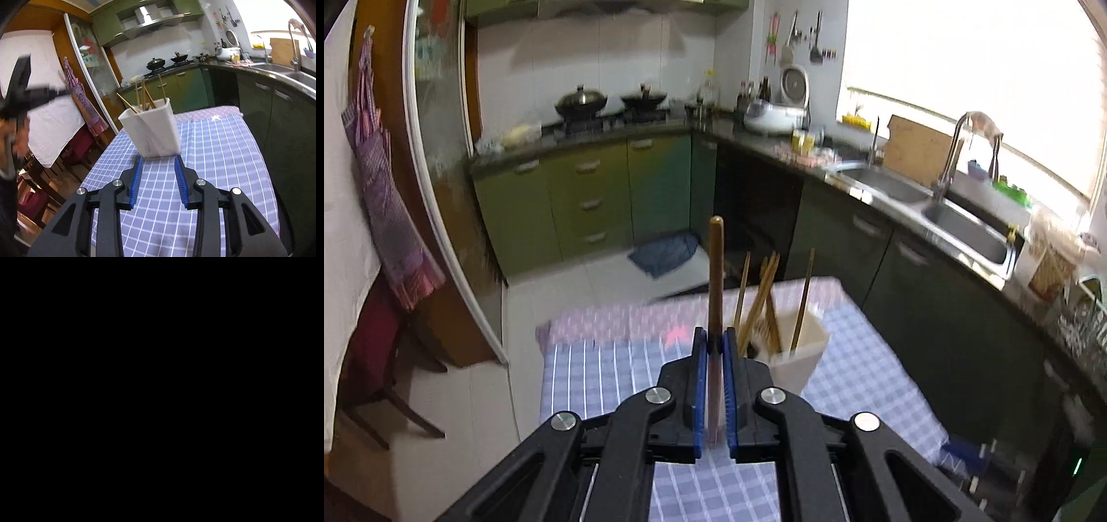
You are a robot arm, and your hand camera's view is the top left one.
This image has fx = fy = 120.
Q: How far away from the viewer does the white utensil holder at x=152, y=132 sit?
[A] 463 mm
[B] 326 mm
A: [B]
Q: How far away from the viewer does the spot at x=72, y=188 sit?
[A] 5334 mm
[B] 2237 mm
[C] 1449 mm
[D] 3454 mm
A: [C]
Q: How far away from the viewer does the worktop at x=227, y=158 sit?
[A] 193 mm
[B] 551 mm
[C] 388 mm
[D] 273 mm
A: [D]
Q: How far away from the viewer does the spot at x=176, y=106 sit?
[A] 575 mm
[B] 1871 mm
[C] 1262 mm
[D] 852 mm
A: [B]
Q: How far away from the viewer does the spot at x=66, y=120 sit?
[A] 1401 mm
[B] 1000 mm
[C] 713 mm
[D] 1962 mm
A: [B]
